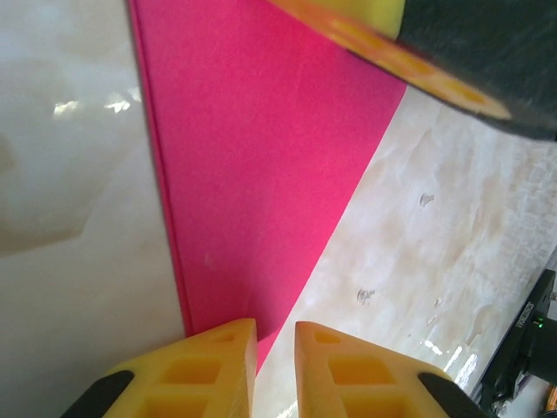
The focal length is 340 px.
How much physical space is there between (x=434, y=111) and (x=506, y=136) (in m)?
0.103

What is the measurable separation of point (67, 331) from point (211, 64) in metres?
0.060

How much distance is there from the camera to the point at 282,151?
90mm

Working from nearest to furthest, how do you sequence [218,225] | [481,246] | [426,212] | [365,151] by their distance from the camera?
[218,225], [365,151], [426,212], [481,246]

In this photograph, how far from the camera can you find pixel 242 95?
7.8 centimetres

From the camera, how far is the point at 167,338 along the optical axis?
0.258ft

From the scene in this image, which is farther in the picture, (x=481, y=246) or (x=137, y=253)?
(x=481, y=246)

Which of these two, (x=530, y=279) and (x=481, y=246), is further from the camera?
(x=530, y=279)

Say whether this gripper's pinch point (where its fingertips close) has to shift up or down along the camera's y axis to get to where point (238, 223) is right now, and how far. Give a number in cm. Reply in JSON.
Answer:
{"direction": "up", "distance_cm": 3.1}

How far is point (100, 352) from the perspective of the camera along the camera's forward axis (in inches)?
2.71

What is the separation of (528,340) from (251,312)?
36.9cm

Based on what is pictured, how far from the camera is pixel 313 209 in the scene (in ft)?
0.339

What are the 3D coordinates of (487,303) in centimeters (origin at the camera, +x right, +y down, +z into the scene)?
(16.7, 7.1, 26.4)

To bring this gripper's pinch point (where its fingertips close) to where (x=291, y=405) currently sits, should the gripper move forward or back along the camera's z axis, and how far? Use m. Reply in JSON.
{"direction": "forward", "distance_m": 0.024}

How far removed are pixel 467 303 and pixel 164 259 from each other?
0.224 metres

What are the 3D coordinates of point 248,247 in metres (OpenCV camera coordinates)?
(-0.006, 0.009, 0.089)

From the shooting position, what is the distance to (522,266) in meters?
0.322

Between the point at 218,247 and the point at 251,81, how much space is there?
0.130ft

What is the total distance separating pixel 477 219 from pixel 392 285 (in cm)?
9.5

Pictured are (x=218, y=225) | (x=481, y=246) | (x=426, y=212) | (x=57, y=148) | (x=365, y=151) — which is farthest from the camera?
(x=481, y=246)

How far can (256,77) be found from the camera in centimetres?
7.9

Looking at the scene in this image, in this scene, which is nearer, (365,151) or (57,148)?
(57,148)

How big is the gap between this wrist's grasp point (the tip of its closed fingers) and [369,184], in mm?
61

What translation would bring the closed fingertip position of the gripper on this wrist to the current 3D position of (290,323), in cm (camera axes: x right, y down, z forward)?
(0.5, 0.1, 1.4)

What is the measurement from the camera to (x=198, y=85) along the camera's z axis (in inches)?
2.78

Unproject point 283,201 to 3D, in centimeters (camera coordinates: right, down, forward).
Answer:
(0.3, -0.3, 9.4)

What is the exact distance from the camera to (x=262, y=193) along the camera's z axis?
8.8 cm
